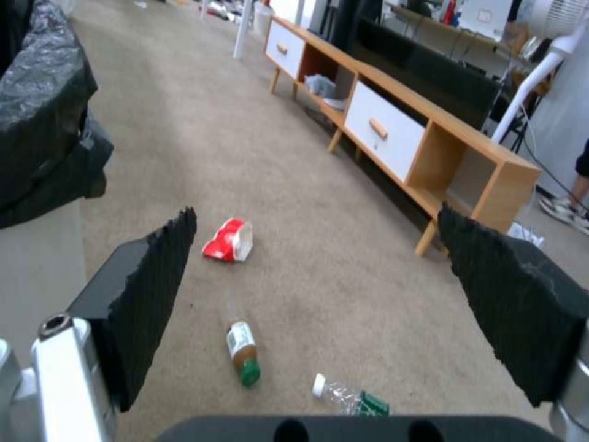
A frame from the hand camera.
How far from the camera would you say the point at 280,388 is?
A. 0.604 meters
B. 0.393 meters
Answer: A. 0.604 meters
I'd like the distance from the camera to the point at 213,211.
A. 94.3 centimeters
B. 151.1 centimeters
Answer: A. 94.3 centimeters
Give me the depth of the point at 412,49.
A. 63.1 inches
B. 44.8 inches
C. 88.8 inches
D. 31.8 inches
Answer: A. 63.1 inches
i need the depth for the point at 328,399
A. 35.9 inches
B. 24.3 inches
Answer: B. 24.3 inches
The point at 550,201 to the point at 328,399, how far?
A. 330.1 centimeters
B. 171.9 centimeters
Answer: A. 330.1 centimeters
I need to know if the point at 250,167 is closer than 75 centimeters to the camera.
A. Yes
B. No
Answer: B. No
